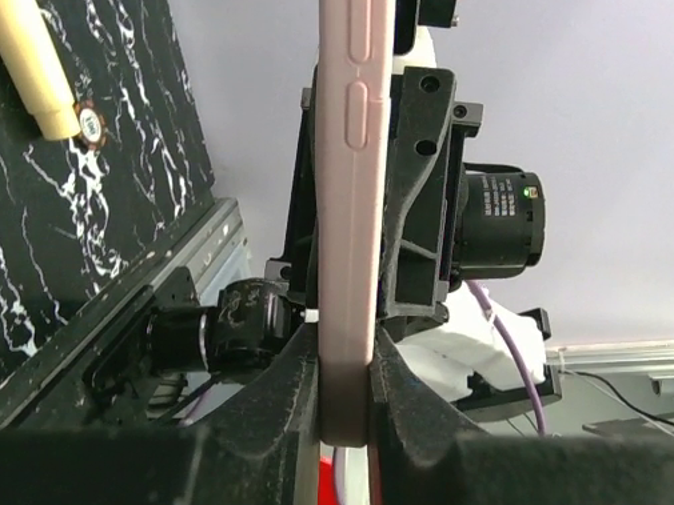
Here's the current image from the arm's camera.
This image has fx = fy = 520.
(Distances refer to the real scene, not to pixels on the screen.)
Question: What's the length of the vector from the point at <203, 105> to the point at <494, 204>? Reply in plain English.
Answer: ~487 mm

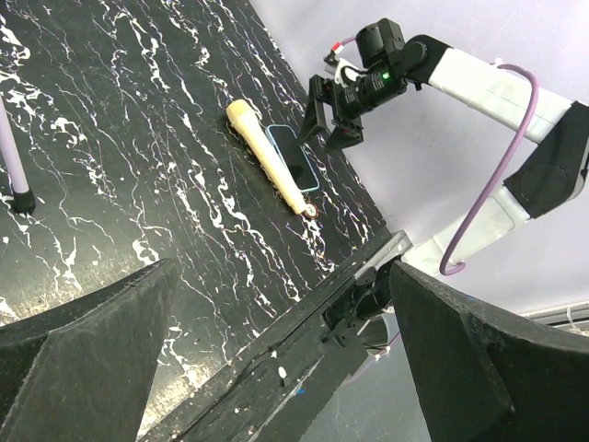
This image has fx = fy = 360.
Question: What's the length of the vector from the point at <139, 111> to the point at <489, 400>? Reply in plain English.
Answer: ~586 mm

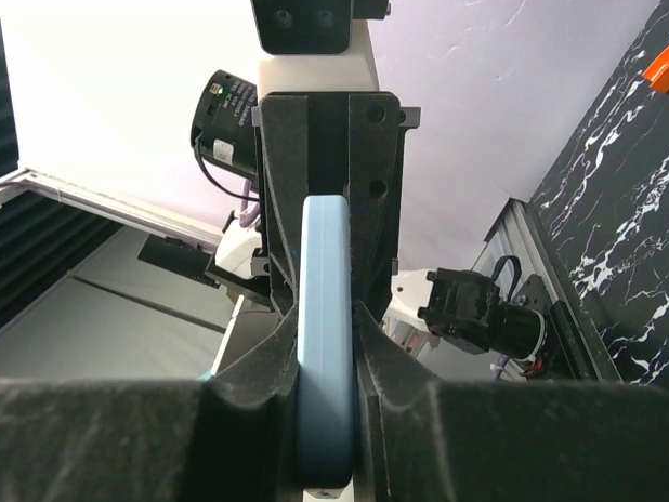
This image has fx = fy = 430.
Question: What's the length of the vector from the point at <14, 265> to the point at <281, 225>? Reply in plain English.
Answer: ~3469 mm

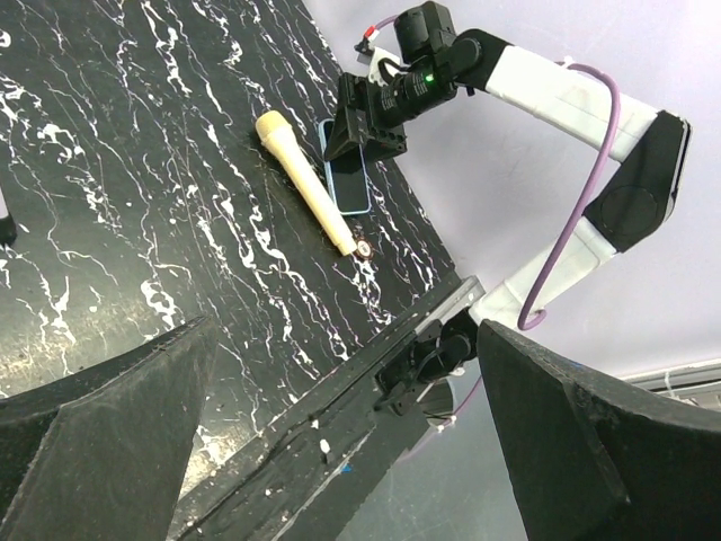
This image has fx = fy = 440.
Question: What's the length of the vector from the point at <81, 250> to the point at <406, 42>? Reply in plain English.
Answer: ~455 mm

